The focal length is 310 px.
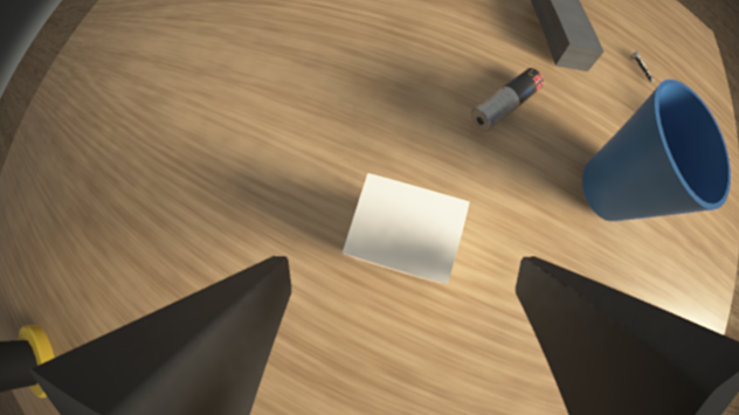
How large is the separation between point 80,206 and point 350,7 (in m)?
0.334

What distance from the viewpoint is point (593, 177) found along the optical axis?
172 millimetres

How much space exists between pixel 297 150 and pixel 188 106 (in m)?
0.119

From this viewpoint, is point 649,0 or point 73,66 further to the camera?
point 73,66

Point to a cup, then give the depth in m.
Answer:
[648,164], 0.111 m

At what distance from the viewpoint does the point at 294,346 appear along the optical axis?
0.182 meters

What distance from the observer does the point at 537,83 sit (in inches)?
7.54

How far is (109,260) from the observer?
0.677ft

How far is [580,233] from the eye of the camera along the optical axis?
7.17 inches

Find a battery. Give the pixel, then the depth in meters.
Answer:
[506,98], 0.188 meters

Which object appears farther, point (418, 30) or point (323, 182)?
point (418, 30)

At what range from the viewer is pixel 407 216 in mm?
136

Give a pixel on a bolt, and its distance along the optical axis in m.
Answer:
(636,57), 0.203 m

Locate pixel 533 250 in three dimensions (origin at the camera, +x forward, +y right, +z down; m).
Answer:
(0.183, 0.108, 0.028)

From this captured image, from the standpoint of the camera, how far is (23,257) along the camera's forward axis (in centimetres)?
22.0

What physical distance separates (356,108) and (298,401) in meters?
0.206

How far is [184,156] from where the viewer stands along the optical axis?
0.720 feet

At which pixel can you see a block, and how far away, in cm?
(406,229), 13.4 cm

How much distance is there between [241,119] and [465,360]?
0.234 metres

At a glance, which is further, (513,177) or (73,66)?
(73,66)

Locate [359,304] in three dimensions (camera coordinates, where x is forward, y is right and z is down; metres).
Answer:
(0.185, -0.006, 0.060)
